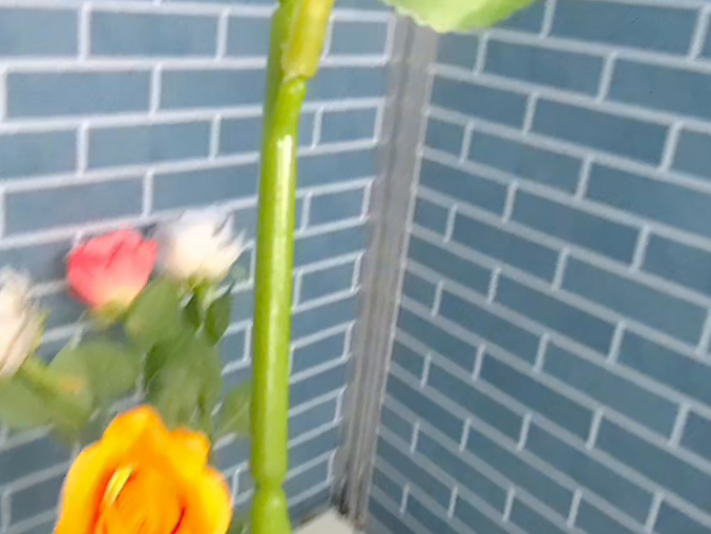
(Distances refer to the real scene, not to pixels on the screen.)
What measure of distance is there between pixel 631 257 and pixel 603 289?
0.039 metres

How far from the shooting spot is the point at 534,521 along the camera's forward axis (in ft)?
2.460

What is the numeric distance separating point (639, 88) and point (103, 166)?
1.470 feet

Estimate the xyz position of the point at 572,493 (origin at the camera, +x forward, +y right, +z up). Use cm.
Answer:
(71.6, 19.6, -19.4)

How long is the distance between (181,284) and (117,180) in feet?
0.317

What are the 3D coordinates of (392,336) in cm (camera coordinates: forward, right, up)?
(84.4, 3.5, -7.4)

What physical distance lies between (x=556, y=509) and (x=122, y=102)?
53.6 cm

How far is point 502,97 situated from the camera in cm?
70.1

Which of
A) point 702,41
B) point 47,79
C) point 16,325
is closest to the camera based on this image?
point 16,325

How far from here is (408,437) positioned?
851mm

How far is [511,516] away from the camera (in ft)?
2.513

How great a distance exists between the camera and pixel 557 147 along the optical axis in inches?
26.44

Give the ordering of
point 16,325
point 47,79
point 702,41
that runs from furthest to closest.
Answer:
point 702,41 > point 47,79 > point 16,325

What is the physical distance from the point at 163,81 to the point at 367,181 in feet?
0.927

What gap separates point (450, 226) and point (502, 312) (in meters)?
0.099

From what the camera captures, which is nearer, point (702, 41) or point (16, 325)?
point (16, 325)

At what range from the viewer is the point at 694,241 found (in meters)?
0.606

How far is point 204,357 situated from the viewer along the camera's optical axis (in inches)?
21.09

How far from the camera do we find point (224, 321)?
553mm

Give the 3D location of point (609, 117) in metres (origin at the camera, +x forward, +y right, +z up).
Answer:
(0.634, 0.213, 0.123)

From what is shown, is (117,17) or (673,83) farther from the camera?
(673,83)

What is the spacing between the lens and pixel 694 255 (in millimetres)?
607
